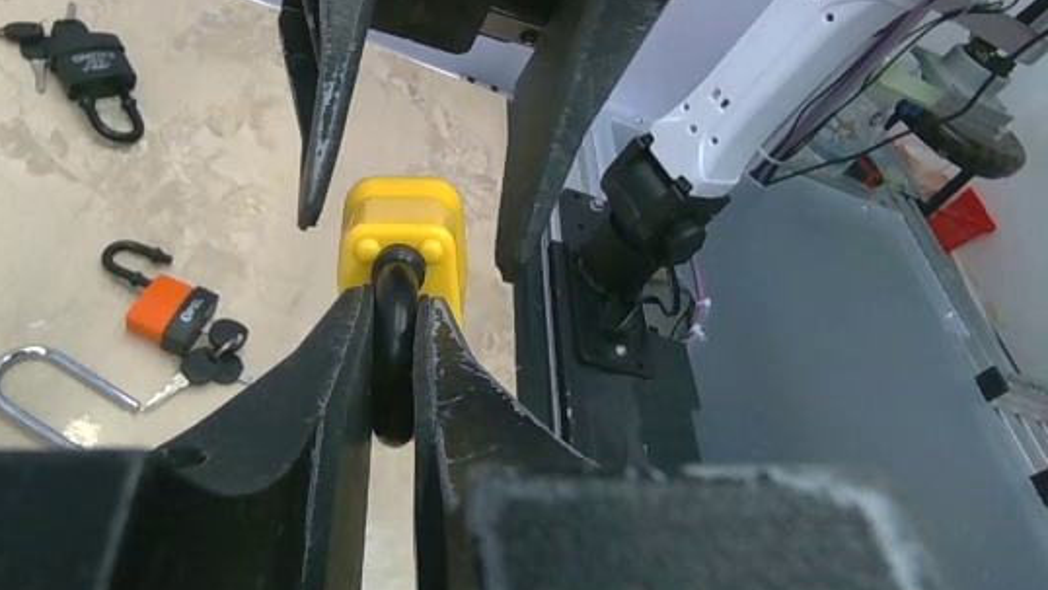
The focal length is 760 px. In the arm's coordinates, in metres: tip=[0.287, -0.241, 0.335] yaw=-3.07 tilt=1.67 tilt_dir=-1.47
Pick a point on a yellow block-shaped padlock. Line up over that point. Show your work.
Yellow block-shaped padlock: pixel (388, 211)
Going straight down, the gripper lands at: (395, 308)
Gap right in the image: about -0.004 m
Gap up in the image: about 0.018 m
Image right, in the arm's axes = (cos(yaw), sin(yaw)) = (cos(-3.07), sin(-3.07)) = (-0.997, -0.072)
Image up, in the arm's axes = (-sin(yaw), cos(yaw)) = (0.072, -0.997)
Move = gap right * image right + gap up * image up = -0.004 * (-0.997, -0.072) + 0.018 * (0.072, -0.997) = (0.005, -0.018) m
Target = tip + move = (0.287, -0.241) + (0.005, -0.018) = (0.292, -0.259) m
Distance to move = sqrt(0.005^2 + (-0.018)^2) = 0.019 m
Lined up to begin with (within 0.02 m)? 0.019 < 0.02, so yes
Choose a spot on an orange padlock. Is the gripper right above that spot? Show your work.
Orange padlock: pixel (172, 312)
Going straight down, the gripper lands at: (395, 308)
Gap right in the image: about -0.053 m
Gap up in the image: about 0.201 m
Image right, in the arm's axes = (cos(yaw), sin(yaw)) = (cos(-3.07), sin(-3.07)) = (-0.997, -0.072)
Image up, in the arm's axes = (-sin(yaw), cos(yaw)) = (0.072, -0.997)
Move = gap right * image right + gap up * image up = -0.053 * (-0.997, -0.072) + 0.201 * (0.072, -0.997) = (0.067, -0.197) m
Target = tip + move = (0.287, -0.241) + (0.067, -0.197) = (0.354, -0.438) m
Distance to move = sqrt(0.067^2 + (-0.197)^2) = 0.208 m
Lined up (within 0.02 m)? 0.208 >= 0.02, so no
